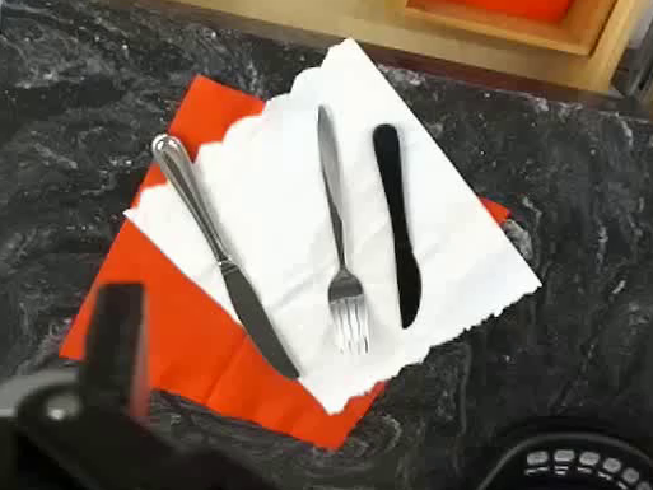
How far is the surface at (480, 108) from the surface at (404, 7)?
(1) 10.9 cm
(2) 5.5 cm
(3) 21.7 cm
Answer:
1
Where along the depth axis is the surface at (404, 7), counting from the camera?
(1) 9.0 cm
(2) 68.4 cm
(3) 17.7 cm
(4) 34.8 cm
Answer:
2
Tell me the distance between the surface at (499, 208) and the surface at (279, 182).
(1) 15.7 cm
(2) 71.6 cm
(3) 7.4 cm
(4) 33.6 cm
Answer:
1
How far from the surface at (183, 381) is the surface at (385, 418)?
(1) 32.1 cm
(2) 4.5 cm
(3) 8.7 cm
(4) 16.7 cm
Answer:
4
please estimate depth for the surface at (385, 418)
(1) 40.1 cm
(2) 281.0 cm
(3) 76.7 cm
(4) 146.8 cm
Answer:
3
